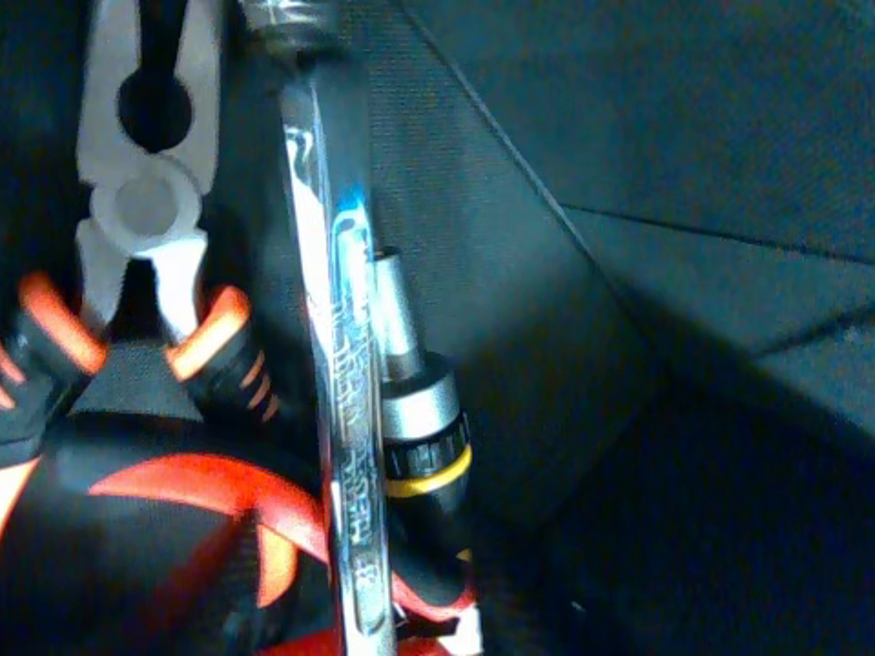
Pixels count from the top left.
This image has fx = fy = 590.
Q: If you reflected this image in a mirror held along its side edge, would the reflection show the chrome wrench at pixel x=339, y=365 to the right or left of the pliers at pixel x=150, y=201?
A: left
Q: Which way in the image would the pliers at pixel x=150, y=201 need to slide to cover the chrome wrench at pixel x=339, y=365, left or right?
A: right
